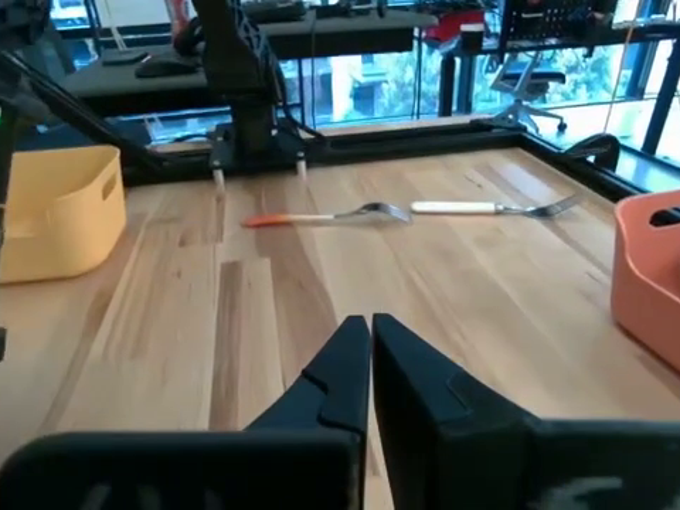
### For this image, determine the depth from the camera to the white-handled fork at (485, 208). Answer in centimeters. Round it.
It's roughly 48 centimeters from the lens.

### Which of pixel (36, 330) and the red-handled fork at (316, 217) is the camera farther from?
The red-handled fork at (316, 217), I'd say.

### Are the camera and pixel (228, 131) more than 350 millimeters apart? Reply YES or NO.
YES

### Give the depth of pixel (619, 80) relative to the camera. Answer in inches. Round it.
About 134 inches from the camera.

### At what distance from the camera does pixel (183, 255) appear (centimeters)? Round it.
Its depth is about 43 centimeters.

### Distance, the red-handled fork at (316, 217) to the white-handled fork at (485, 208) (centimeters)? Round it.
Straight line: 18 centimeters.

